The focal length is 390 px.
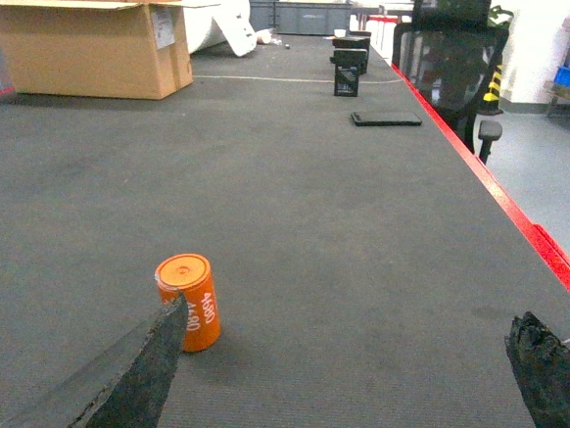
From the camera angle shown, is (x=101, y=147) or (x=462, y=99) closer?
(x=101, y=147)

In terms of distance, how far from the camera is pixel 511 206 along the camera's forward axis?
60.9cm

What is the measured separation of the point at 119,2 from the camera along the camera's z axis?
1048 mm

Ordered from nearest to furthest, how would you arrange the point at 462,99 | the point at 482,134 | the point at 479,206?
the point at 479,206, the point at 482,134, the point at 462,99

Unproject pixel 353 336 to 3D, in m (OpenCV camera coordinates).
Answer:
(0.066, 0.119, 0.376)

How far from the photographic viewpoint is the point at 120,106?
3.665 feet

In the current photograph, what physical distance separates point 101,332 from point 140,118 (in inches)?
29.47

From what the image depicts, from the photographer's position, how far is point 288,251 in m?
0.501

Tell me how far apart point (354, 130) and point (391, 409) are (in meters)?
0.731

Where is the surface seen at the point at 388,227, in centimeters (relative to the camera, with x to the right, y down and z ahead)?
(14.7, 2.0, 55.4)

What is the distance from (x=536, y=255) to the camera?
49.2cm

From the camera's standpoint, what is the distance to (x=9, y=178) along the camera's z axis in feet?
2.303

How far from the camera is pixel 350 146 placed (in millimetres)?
849

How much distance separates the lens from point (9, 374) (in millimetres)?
345

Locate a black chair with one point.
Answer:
[453, 59]

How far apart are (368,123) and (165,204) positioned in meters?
0.570

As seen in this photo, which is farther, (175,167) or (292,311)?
(175,167)

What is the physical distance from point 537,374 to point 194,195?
0.597 metres
